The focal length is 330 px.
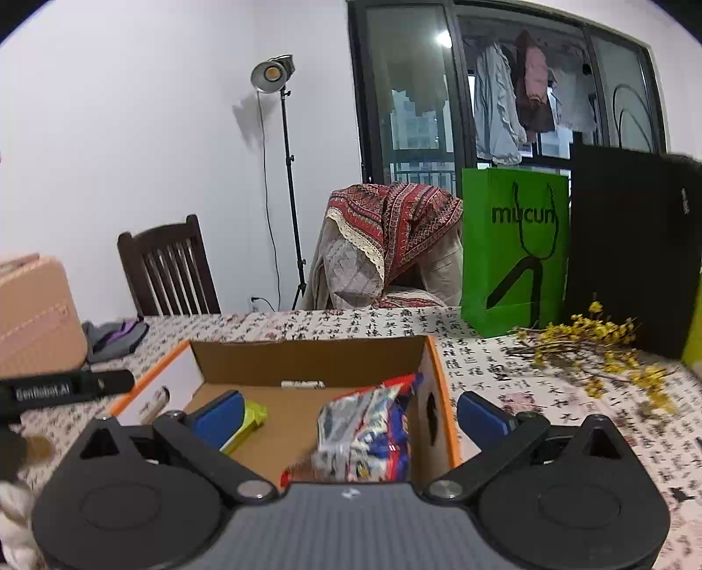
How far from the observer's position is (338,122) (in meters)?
1.617

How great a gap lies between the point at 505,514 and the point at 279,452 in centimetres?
30.4

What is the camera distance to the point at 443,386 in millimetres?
280

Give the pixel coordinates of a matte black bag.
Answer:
[631,246]

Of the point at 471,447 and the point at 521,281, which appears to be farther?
the point at 521,281

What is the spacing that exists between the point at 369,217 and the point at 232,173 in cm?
83.1

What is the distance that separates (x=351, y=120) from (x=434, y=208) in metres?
1.013

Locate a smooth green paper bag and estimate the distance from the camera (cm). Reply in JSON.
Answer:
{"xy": [513, 246], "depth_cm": 45.0}

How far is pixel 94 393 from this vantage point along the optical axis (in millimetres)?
162

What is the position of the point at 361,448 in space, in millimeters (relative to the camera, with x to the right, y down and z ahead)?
(6, 92, 214)

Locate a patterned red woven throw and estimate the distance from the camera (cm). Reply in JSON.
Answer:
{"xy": [395, 223], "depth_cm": 104.2}

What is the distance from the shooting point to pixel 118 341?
57.0cm

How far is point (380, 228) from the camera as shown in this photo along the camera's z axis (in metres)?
1.082

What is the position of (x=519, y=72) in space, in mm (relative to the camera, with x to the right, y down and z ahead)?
(1310, -1918, 1767)

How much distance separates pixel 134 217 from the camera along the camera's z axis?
2.725 feet

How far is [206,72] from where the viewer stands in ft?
3.537

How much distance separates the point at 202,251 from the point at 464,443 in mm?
1157

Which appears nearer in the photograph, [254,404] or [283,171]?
[254,404]

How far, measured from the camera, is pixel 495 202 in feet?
1.389

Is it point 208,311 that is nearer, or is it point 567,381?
point 567,381
